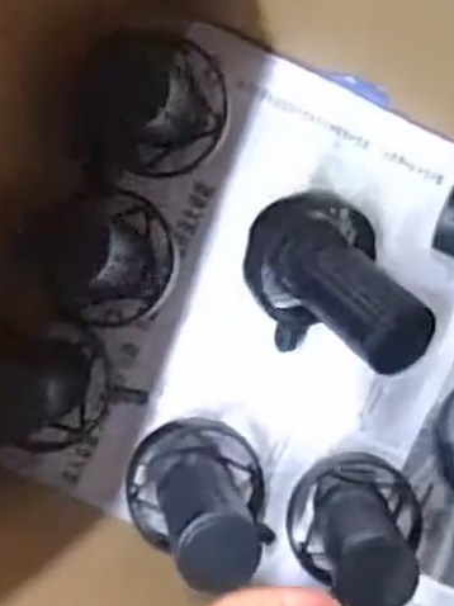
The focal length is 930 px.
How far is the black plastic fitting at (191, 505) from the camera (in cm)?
65.5
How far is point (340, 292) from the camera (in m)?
0.608
